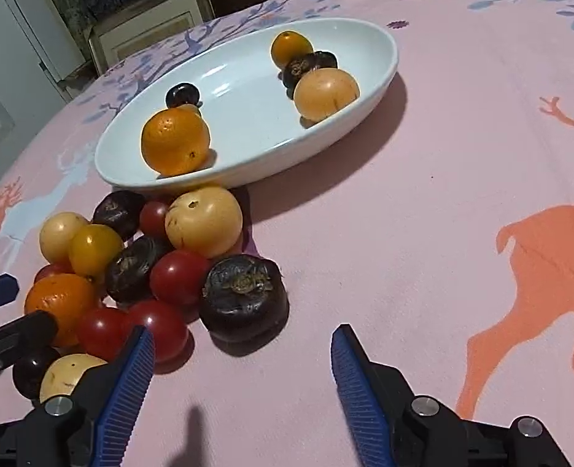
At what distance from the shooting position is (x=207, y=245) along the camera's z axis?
0.612 ft

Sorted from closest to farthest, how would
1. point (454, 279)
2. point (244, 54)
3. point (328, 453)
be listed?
point (328, 453), point (454, 279), point (244, 54)

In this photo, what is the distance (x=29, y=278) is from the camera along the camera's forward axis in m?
0.254

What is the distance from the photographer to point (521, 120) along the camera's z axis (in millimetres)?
196

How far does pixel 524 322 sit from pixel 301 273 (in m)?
0.103

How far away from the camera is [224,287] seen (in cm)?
15.9

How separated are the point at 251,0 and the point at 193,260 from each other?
1.374 meters

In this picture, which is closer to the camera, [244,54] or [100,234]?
[100,234]

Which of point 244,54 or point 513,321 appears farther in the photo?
point 244,54

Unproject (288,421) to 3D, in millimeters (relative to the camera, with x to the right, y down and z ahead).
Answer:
(2, 70, 129)

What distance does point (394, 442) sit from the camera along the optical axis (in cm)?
7.0

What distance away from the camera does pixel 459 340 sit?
0.421 ft

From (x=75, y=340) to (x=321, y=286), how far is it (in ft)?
0.439

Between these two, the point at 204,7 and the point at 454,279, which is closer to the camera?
the point at 454,279

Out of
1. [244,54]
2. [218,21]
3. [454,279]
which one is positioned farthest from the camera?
[218,21]

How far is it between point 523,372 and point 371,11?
0.453 meters

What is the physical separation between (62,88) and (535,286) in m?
1.785

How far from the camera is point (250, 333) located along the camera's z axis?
14.9cm

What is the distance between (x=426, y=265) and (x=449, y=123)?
11.0cm

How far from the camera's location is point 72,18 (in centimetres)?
135.7

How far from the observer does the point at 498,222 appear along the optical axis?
6.19 inches

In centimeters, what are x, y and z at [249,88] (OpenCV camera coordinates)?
(-3.2, -13.4, 33.0)

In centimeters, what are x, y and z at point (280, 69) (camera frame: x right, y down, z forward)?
(-0.3, -14.7, 31.6)
